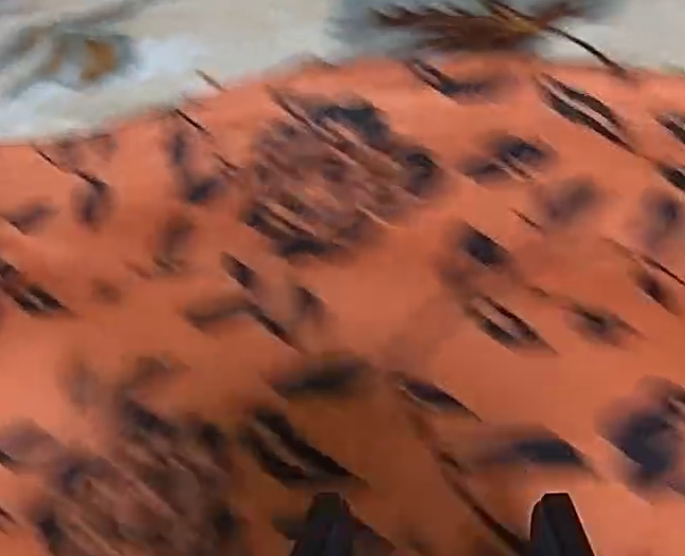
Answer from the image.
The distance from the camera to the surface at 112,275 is 0.239m.
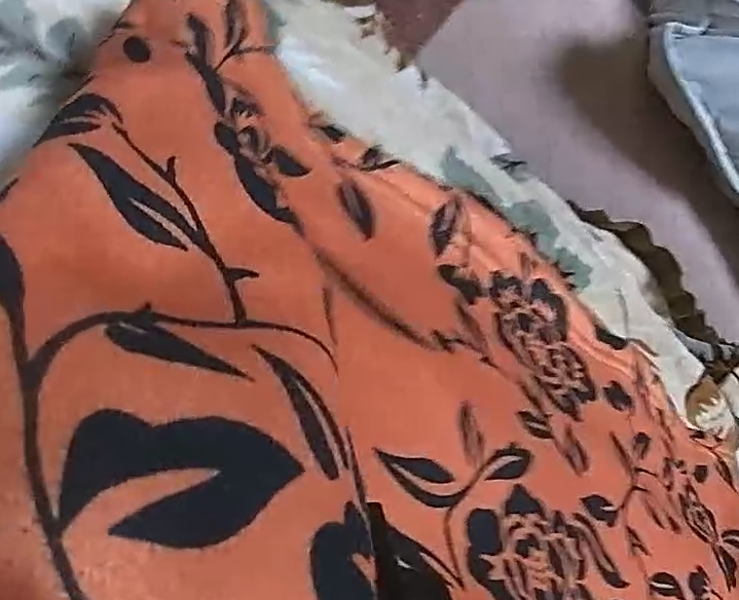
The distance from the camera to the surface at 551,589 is 0.183m.
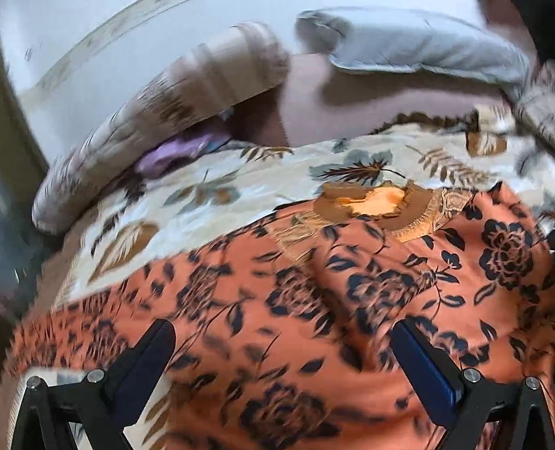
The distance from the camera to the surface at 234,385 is 0.185m.
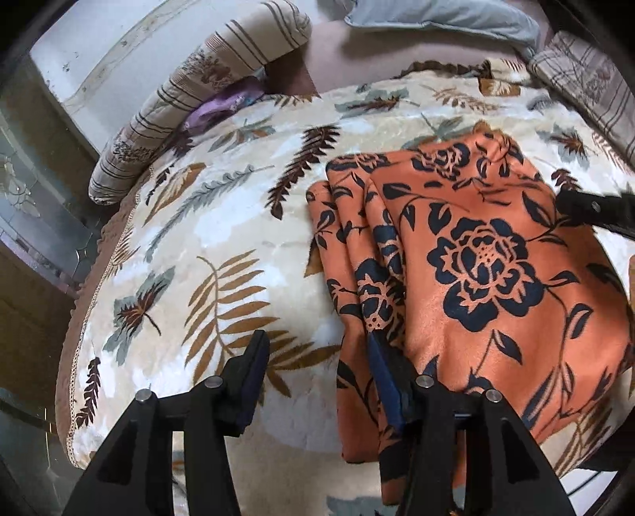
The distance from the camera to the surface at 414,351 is 0.101m.
